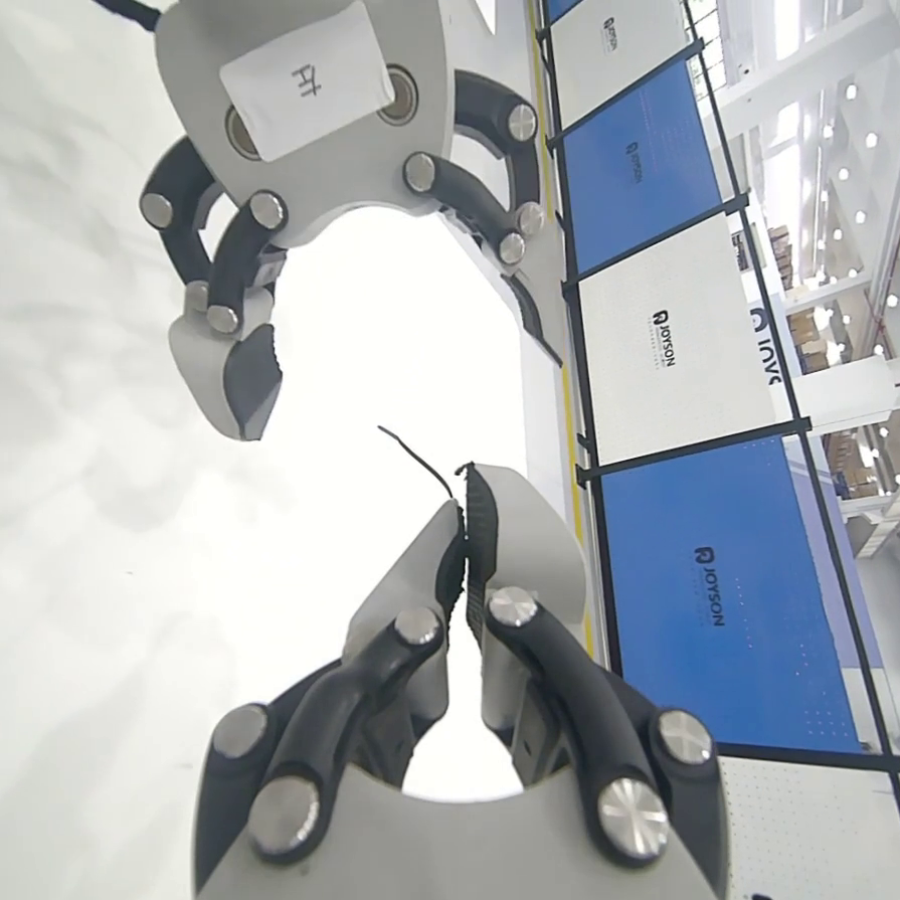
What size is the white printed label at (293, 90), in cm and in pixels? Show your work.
True size ≈ 3.8 cm
Opposite edges: (241, 116), (379, 49)
Size in the image = √((379 − 241)² + (116 − 49)²) = 153 px
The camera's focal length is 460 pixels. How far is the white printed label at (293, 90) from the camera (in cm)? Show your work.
Depth = focal length × true size ÷ size in the image = 460 × 3.8 ÷ 153 = 11.4 cm
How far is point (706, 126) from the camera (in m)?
2.695
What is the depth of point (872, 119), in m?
4.294
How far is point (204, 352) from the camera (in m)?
0.139
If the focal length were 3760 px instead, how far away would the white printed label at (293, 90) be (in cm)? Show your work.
Depth = focal length × true size ÷ size in the image = 3760 × 3.8 ÷ 153 = 93.4 cm
